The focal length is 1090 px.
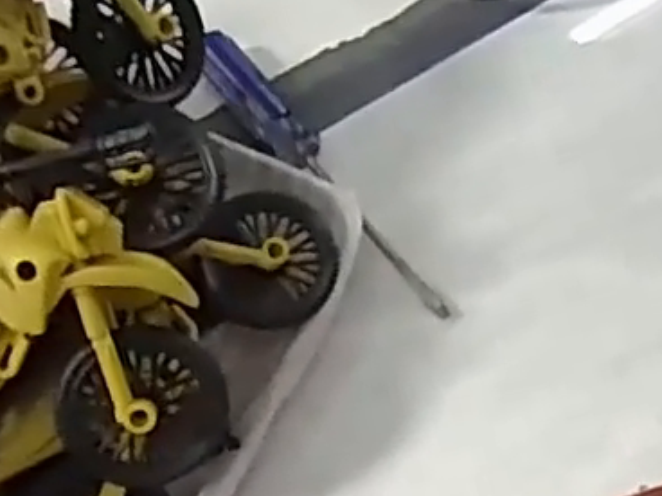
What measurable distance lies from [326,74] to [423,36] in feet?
0.115

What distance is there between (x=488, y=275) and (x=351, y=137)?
0.211ft

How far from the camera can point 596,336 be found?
0.996ft

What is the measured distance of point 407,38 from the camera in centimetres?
36.9

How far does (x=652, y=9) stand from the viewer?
14.00 inches

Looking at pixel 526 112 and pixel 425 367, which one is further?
pixel 526 112

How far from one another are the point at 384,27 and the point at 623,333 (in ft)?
0.445

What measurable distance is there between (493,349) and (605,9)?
12.7 cm

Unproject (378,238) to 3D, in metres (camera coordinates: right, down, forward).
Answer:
(0.014, -0.003, 0.325)

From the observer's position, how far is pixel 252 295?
0.293m

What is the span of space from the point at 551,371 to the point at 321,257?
72 millimetres

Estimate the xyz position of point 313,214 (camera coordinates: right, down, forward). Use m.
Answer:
(-0.005, -0.009, 0.310)

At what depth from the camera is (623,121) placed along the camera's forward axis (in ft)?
1.103

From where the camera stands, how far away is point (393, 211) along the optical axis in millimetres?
330

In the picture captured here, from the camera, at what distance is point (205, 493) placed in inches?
11.07

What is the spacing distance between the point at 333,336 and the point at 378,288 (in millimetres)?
20

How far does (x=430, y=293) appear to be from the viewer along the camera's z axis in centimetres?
31.5

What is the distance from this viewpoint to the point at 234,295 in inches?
11.44

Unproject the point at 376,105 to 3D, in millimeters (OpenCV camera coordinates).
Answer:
(15, -45, 353)

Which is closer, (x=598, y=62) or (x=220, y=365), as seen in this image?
(x=220, y=365)
